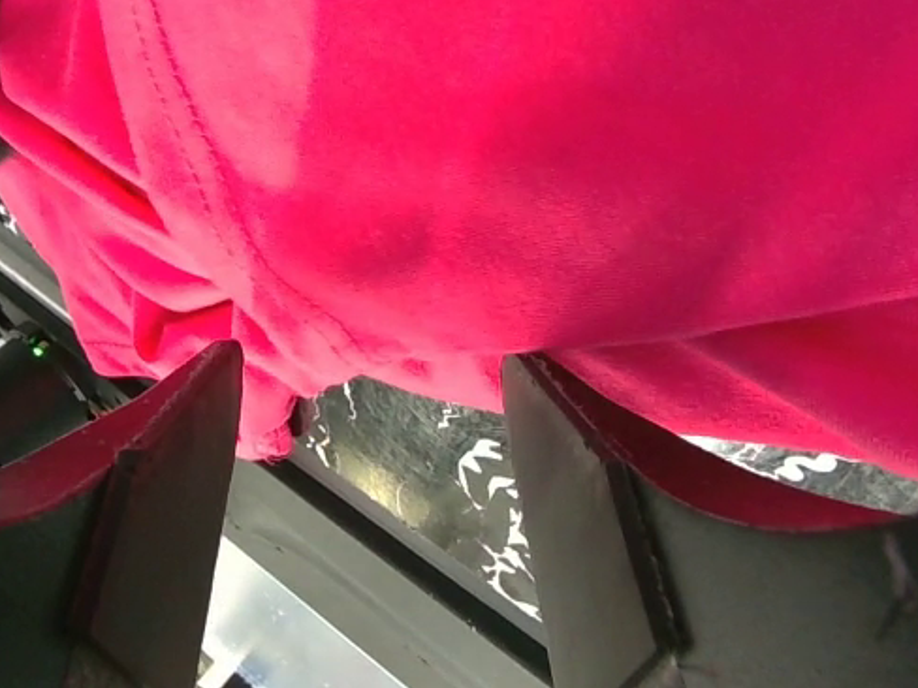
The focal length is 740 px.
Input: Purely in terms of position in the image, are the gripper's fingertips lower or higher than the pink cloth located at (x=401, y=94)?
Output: lower
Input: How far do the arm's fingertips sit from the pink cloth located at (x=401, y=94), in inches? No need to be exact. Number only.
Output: 2
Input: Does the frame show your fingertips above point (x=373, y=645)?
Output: yes
